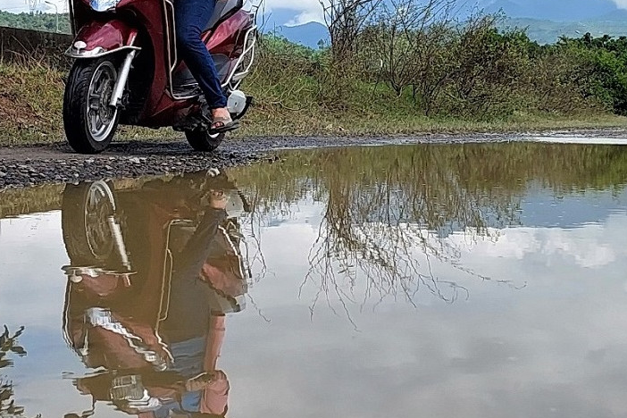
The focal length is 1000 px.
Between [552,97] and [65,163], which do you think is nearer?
[65,163]

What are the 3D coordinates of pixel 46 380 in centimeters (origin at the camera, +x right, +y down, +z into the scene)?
(-57, 37, 222)

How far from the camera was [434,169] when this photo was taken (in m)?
7.42

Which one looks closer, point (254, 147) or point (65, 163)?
point (65, 163)

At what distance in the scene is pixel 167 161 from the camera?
23.9ft

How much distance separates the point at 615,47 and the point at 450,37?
16.7 meters

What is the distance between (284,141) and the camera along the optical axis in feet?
33.4

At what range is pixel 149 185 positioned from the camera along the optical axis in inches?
231

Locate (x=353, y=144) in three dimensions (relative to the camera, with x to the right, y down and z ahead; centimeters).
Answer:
(40, -66, 1013)

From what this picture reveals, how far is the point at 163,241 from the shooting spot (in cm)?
396

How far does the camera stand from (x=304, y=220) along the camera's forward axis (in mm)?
4673

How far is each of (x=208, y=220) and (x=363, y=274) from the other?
135 cm

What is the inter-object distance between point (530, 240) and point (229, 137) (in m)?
6.94

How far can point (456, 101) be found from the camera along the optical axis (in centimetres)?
1671

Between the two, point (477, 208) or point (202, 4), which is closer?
point (477, 208)

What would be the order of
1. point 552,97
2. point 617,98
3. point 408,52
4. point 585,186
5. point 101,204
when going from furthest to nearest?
point 617,98 → point 552,97 → point 408,52 → point 585,186 → point 101,204

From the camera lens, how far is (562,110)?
71.4 ft

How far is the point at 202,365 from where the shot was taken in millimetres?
2314

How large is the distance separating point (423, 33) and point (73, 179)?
11.0 meters

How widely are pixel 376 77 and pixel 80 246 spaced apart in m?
12.8

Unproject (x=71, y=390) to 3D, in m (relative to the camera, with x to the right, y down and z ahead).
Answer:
(-0.50, 0.38, 2.15)

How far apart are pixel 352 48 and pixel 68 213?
38.4ft

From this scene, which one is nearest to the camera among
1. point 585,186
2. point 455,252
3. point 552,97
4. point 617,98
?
point 455,252
